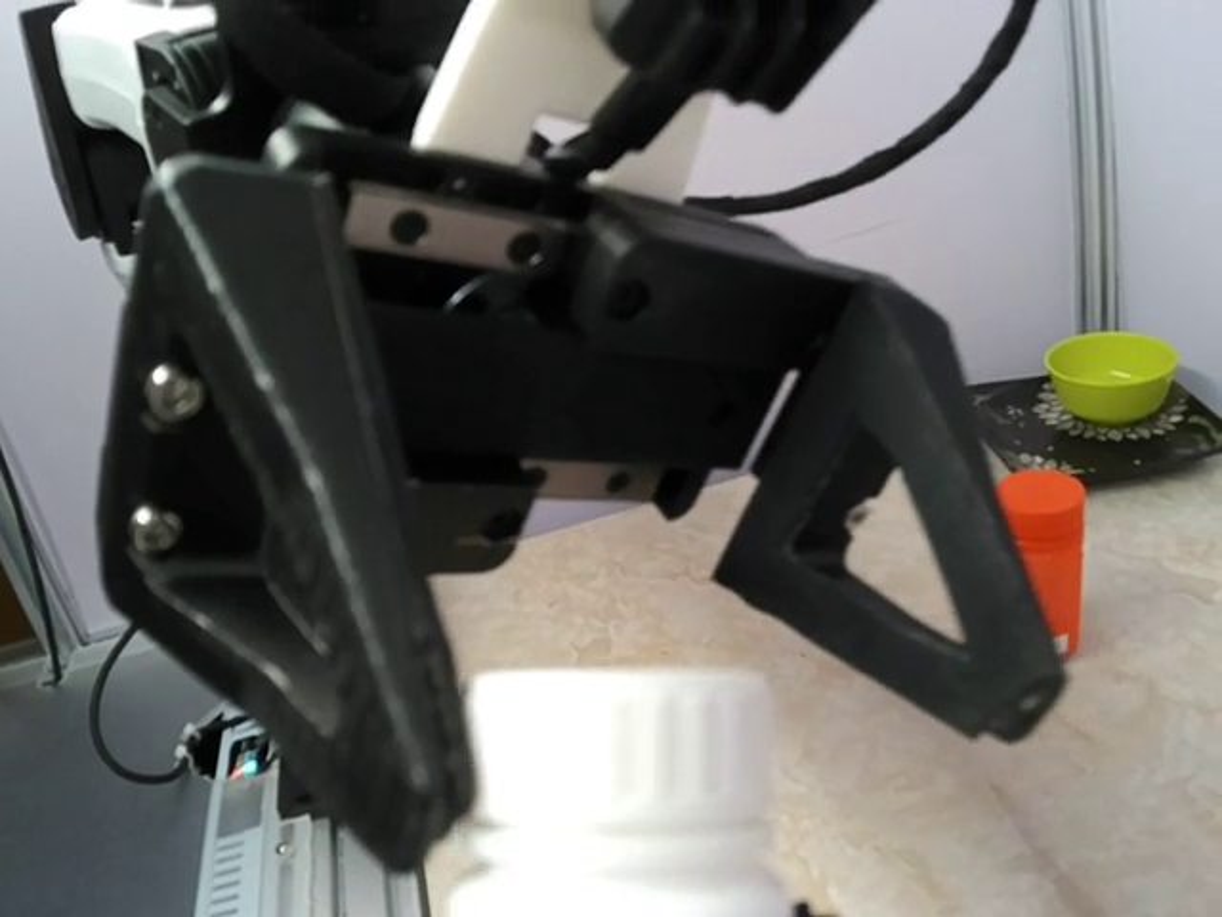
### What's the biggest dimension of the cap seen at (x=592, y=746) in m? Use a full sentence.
Based on the photo, the length of the cap seen at (x=592, y=746) is estimated at 0.026 m.

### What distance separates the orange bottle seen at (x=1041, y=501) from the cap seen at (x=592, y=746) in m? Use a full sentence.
Taking depth into account, the orange bottle seen at (x=1041, y=501) and the cap seen at (x=592, y=746) are 0.497 m apart.

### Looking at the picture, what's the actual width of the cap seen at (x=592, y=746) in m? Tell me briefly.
The cap seen at (x=592, y=746) measures 0.013 m across.

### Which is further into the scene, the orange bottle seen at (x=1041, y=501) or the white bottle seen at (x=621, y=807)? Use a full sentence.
Out of the orange bottle seen at (x=1041, y=501) and the white bottle seen at (x=621, y=807), the one further from the camera is the orange bottle.

